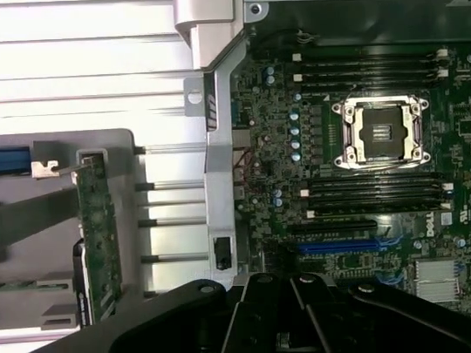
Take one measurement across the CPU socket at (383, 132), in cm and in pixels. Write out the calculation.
True size: about 8.2 cm
Edge pixels: (343, 134), (422, 131)
Size in the image = sqrt((422 - 343)^2 + (134 - 131)^2) = 79 px
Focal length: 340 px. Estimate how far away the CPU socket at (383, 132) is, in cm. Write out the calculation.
Depth = focal length * true size / size in the image = 340 * 8.2 / 79 = 35.3 cm
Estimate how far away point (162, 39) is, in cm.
36.7
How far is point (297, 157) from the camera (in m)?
0.347
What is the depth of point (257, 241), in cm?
35.8
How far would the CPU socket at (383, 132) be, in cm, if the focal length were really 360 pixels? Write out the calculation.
Depth = focal length * true size / size in the image = 360 * 8.2 / 79 = 37.4 cm
